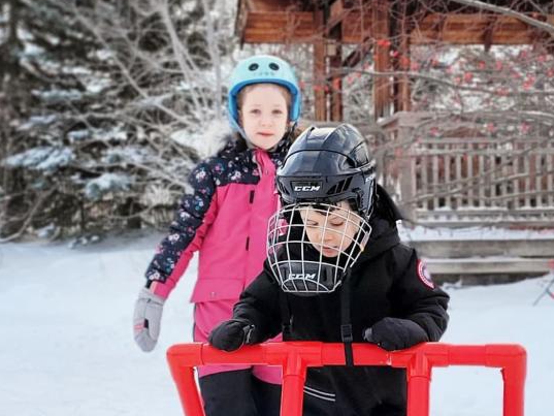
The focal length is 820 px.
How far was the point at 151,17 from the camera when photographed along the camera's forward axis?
2122 cm

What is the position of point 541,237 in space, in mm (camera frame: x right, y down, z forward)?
(3253, 370, 10102)

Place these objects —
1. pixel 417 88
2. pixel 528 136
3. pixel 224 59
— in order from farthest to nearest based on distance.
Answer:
pixel 224 59 > pixel 417 88 > pixel 528 136

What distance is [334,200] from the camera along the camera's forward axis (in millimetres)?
2160

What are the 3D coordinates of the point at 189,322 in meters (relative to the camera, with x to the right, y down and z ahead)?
(-1.08, 1.41, 9.97)

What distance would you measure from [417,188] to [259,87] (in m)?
7.08

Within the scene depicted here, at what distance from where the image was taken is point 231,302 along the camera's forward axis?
130 inches

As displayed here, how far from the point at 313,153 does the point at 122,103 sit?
797 inches

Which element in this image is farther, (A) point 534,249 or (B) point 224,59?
(B) point 224,59

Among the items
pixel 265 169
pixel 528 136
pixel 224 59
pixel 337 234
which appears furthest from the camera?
pixel 224 59

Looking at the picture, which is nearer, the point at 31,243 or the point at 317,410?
the point at 317,410

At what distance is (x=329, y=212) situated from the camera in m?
2.13

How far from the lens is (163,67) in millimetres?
20315

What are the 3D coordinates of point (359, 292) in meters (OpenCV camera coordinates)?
(0.24, 0.24, 2.35)

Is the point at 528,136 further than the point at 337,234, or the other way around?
the point at 528,136

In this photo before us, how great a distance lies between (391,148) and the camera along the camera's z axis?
936 cm

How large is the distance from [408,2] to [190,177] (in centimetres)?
634

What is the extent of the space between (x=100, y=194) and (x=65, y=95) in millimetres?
2921

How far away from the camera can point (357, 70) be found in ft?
25.5

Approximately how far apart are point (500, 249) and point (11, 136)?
1745 cm

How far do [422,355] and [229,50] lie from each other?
1875cm

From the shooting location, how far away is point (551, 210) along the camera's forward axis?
10203mm

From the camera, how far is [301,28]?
14127mm
